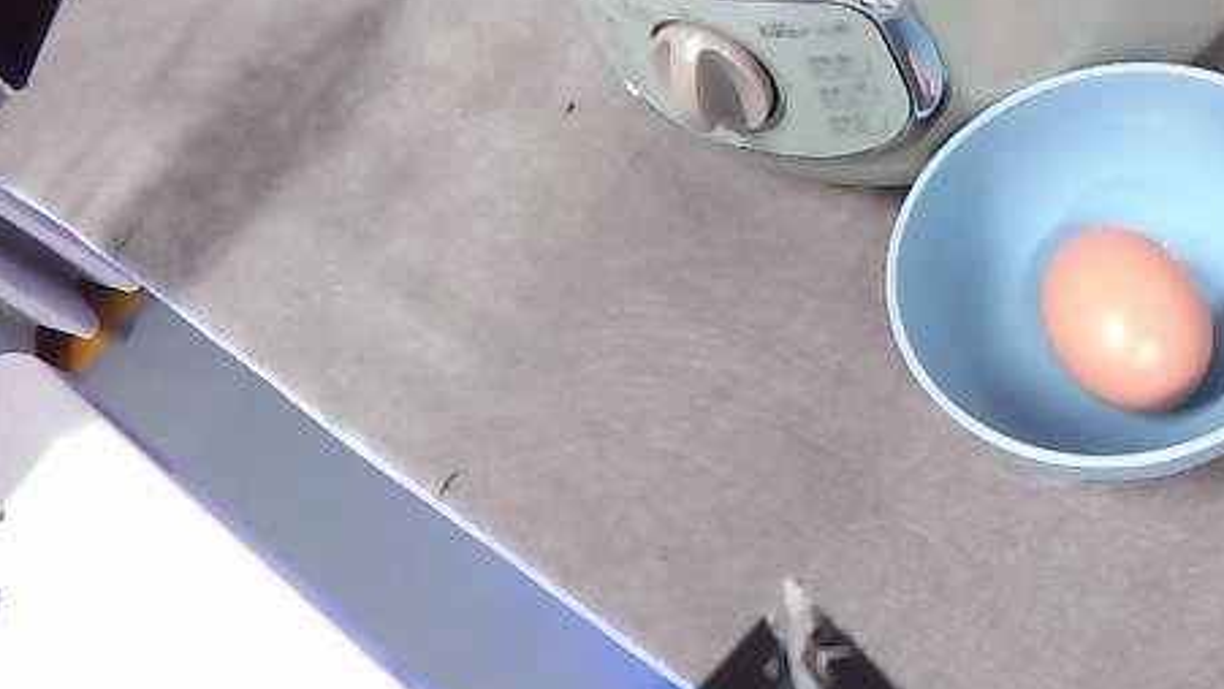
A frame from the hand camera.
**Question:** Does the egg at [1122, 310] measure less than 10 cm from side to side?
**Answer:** Yes

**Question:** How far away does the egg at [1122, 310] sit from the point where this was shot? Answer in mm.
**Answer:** 330 mm

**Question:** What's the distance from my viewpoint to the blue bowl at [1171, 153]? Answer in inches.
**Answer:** 13.8 in

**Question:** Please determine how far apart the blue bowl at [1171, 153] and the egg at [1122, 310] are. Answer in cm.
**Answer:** 5.5 cm

